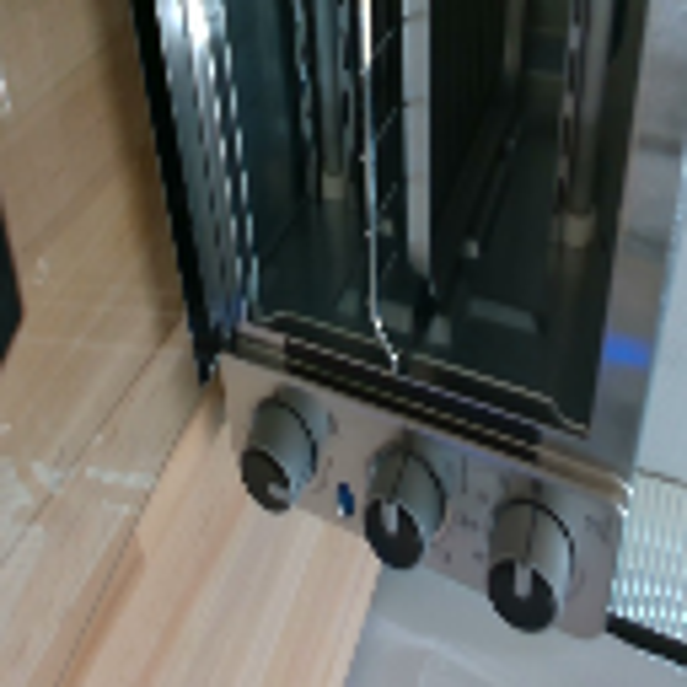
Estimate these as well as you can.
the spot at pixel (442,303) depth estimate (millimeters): 317
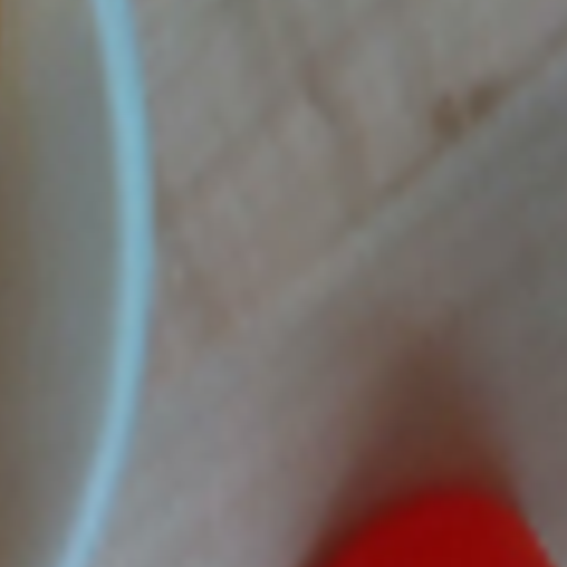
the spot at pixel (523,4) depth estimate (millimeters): 155
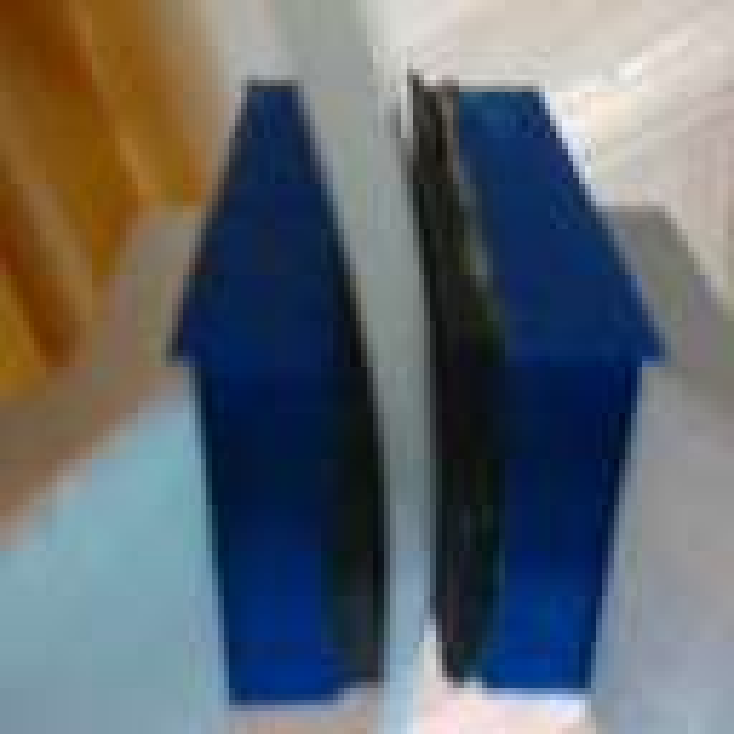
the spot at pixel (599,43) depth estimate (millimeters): 301
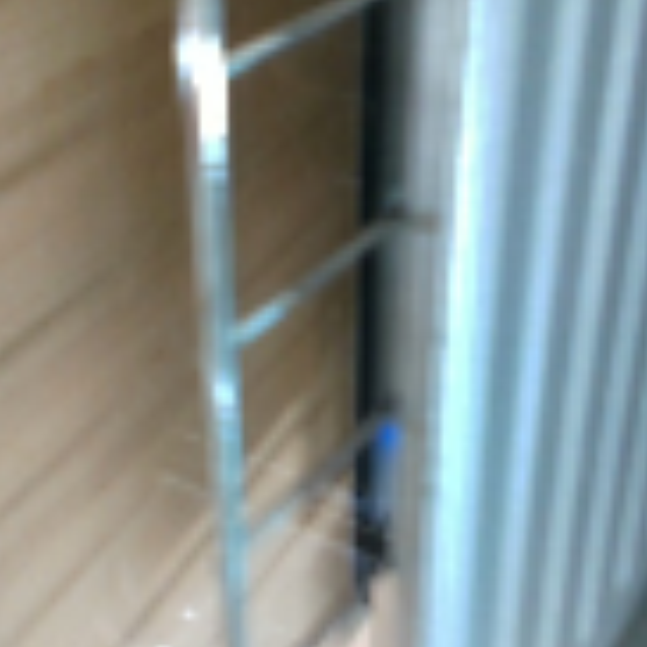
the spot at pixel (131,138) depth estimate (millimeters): 180
